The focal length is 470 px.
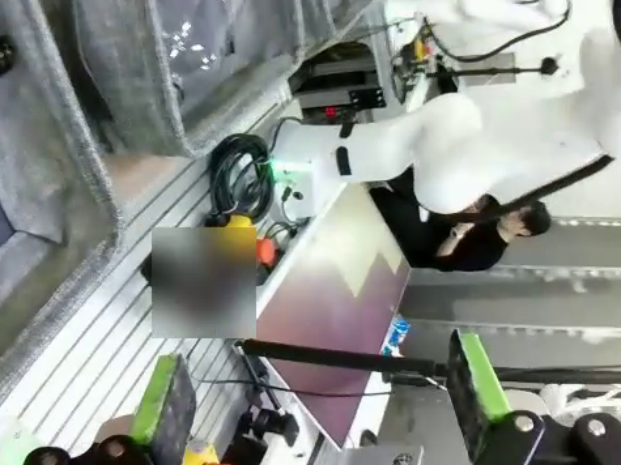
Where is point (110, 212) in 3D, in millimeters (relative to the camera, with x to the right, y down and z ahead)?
(-132, -13, 293)

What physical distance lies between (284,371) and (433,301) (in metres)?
2.972

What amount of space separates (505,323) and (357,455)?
104.84 inches

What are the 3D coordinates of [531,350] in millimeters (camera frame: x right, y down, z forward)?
(1588, 848, 3082)

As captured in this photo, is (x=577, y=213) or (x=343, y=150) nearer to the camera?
(x=343, y=150)

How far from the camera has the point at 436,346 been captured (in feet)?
10.963

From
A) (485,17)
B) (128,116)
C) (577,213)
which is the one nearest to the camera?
(128,116)

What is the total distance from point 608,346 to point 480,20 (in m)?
2.539

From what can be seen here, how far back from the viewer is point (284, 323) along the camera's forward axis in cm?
86.9

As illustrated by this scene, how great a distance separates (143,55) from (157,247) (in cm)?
39.8

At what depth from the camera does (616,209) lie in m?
3.384

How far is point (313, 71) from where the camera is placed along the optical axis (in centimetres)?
226.0

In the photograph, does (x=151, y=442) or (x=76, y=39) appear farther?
(x=76, y=39)

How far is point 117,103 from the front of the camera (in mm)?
319

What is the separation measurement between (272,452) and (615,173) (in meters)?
3.597

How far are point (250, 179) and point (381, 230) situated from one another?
0.502 meters

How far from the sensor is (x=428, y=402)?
2.958 meters

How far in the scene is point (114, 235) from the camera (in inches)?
11.53

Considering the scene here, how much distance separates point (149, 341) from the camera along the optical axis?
2.087 feet

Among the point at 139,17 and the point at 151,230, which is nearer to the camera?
the point at 139,17

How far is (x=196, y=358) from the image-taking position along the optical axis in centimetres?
73.0

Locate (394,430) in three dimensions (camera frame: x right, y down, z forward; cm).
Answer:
(55.1, 129.4, 288.8)

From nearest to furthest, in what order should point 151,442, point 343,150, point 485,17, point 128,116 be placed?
1. point 151,442
2. point 128,116
3. point 343,150
4. point 485,17
